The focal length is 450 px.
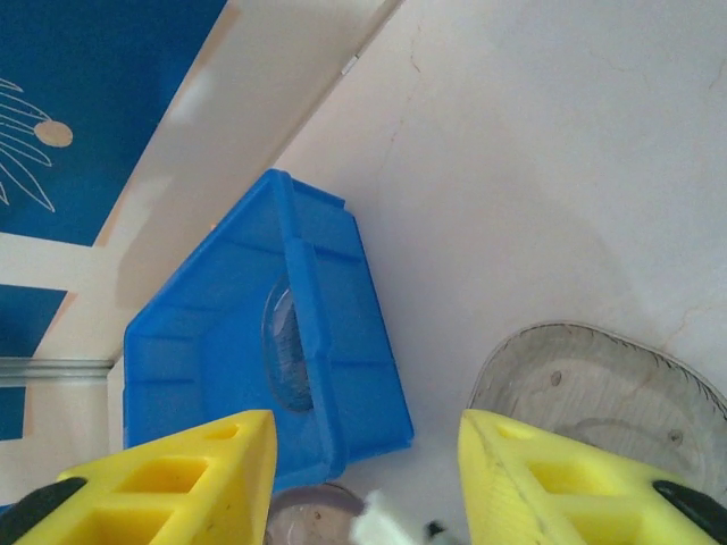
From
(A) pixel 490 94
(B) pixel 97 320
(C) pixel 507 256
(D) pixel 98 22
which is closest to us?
(C) pixel 507 256

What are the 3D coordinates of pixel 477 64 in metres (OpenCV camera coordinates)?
(0.093, -0.167, 0.355)

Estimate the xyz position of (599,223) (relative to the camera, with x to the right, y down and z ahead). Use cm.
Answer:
(14.5, -3.0, 27.1)

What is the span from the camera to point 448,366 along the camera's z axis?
0.333 metres

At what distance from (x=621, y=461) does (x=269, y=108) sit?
0.528 m

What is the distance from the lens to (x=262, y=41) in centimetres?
45.5

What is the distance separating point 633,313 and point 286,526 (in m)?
0.368

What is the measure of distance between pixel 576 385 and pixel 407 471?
151 mm

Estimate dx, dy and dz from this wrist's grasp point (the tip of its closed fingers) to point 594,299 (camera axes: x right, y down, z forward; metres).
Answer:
(0.139, -0.018, 0.172)

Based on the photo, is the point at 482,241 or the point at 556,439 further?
the point at 482,241

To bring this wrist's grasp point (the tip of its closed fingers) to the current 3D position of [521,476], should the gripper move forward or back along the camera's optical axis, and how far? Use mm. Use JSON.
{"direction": "back", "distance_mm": 29}

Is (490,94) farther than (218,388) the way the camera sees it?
No

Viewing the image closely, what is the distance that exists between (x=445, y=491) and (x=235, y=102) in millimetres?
447

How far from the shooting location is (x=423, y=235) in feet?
1.211

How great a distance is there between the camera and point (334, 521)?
1.284ft

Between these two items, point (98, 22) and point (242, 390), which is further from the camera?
point (242, 390)

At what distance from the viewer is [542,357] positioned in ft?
0.930

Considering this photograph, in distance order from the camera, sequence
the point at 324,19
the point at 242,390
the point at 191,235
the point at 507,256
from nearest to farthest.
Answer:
the point at 507,256
the point at 324,19
the point at 242,390
the point at 191,235

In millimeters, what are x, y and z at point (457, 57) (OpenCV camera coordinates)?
(80, -180, 370)

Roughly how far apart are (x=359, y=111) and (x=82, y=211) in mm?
395

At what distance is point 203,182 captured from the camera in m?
0.594

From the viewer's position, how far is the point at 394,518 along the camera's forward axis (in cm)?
34.7

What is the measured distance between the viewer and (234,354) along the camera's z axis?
0.546 m

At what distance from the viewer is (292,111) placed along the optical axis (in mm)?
537

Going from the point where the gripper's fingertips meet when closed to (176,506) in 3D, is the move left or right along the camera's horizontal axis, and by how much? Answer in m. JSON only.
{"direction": "left", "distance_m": 0.026}

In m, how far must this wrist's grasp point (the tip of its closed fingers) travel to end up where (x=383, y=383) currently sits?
0.254

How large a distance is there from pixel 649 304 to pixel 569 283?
0.045 m
